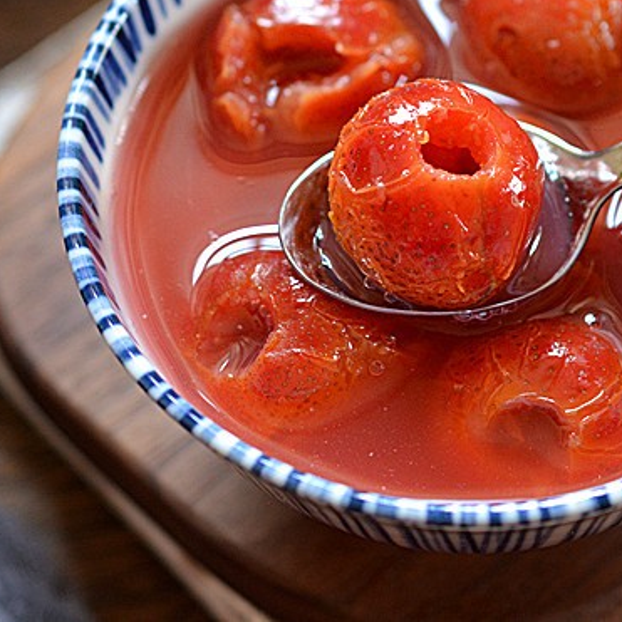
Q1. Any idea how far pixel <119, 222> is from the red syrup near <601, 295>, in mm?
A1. 68

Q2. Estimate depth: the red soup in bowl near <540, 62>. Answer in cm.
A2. 34.1

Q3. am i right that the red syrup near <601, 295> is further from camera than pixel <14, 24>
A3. no

